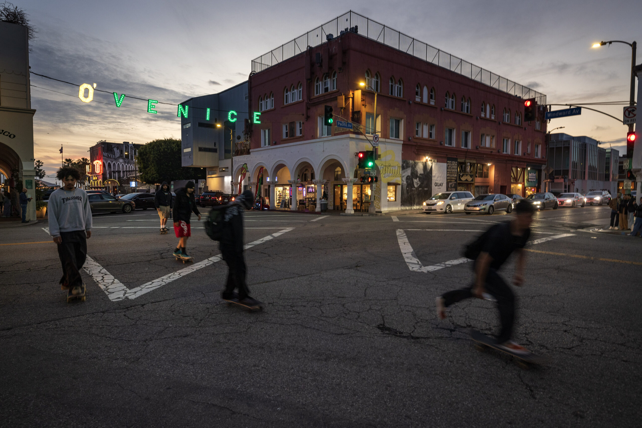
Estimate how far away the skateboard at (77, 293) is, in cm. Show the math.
Opposite edges: (83, 283), (83, 301)
Physical size ≈ 26.6 cm
Size in pixels = 301 - 283 = 18 px
Focal length ≈ 370 px
Depth = focal length · physical size / size in pixels = 370 · 26.6 / 18 = 546.8 cm
